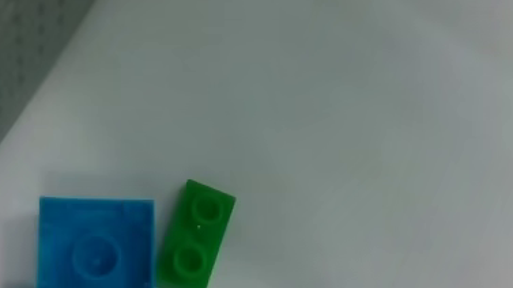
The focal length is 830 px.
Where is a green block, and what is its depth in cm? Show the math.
Location: (196, 235)
Endpoints: (164, 232), (217, 250)
Apparent size = √((217 − 164)² + (250 − 232)²) = 56 px
Actual size ≈ 1.6 cm
Depth = focal length × actual size / apparent size = 830 × 1.6 / 56 = 23.7 cm
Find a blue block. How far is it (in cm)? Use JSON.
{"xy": [95, 256], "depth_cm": 22.4}
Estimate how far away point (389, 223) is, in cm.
25.3
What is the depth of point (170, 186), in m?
0.24
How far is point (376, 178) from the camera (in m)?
0.26
